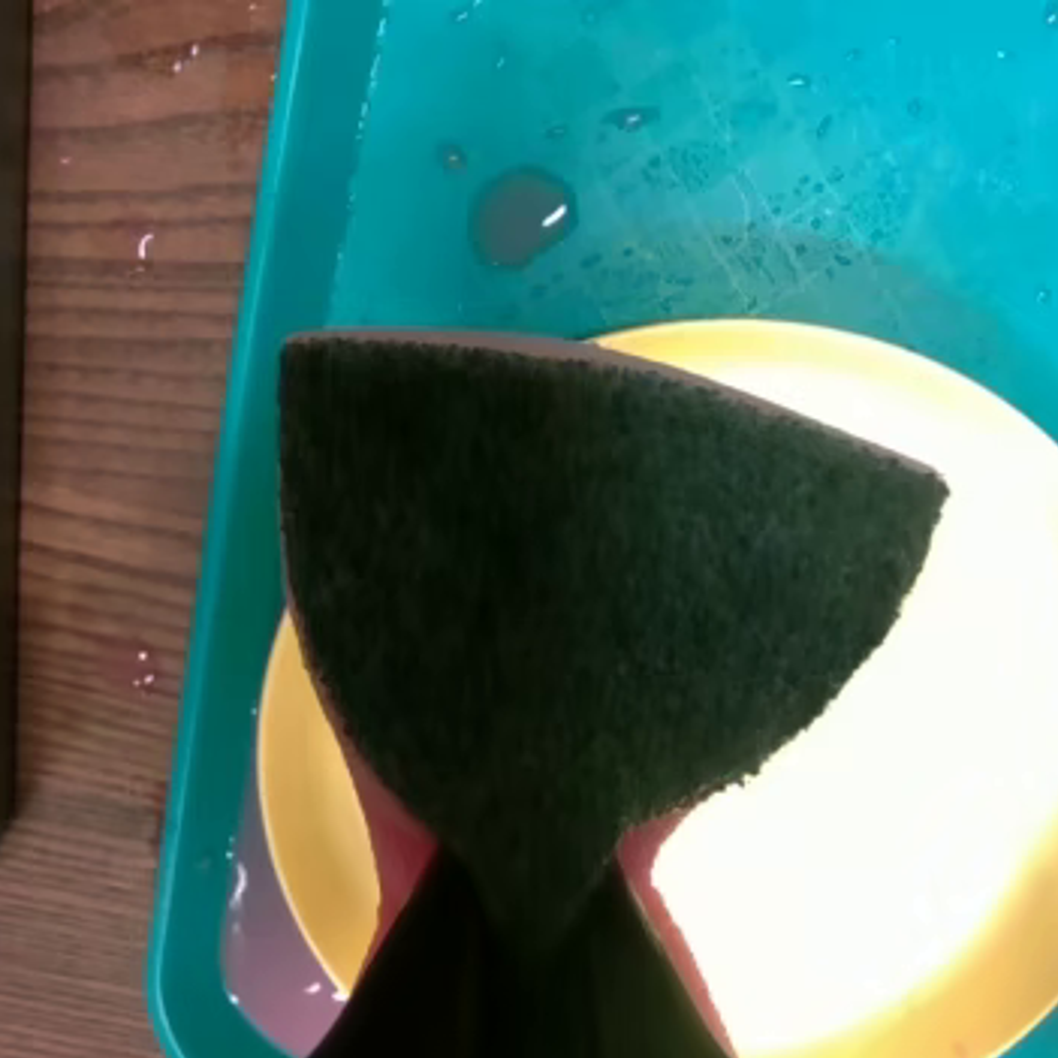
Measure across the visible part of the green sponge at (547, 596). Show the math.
Real size ≈ 5.1 cm
Opposite edges: (282, 370), (752, 771)
Size in the image = √((752 - 282)² + (771 - 370)²) = 618 px
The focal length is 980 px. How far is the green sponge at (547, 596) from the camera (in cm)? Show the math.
Depth = focal length · real size / size in the image = 980 · 5.1 / 618 = 8.1 cm
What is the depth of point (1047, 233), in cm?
19.6
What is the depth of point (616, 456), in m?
0.076
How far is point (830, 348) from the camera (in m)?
0.181
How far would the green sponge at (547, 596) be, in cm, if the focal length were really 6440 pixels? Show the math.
Depth = focal length · real size / size in the image = 6440 · 5.1 / 618 = 53.1 cm
